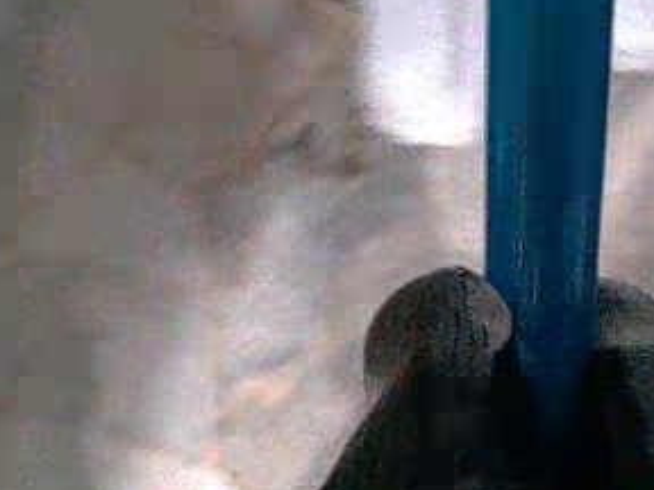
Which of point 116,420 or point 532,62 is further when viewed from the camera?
point 116,420

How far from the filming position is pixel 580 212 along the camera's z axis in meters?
0.07

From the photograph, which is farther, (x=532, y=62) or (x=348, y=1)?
(x=348, y=1)

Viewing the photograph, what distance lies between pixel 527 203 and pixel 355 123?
0.71 meters

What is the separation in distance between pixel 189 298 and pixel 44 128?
22.7cm

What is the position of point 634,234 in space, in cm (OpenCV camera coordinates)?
(24.0, -0.8, 69.6)

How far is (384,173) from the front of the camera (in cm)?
75.8

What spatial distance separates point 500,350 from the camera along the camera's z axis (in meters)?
0.07

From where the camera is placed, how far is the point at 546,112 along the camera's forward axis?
72mm

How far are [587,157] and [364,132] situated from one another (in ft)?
2.32

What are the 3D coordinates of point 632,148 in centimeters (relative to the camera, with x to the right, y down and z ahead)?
(24.4, -7.8, 71.9)

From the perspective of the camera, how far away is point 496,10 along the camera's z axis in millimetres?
77

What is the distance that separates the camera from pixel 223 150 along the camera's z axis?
80.3cm

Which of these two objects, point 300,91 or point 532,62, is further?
point 300,91

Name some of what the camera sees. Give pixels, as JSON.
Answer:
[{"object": "blue hanger", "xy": [557, 32]}]

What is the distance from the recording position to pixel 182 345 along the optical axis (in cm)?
74.8

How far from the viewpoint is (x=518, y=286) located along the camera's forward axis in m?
0.08

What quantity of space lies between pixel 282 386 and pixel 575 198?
65.7cm
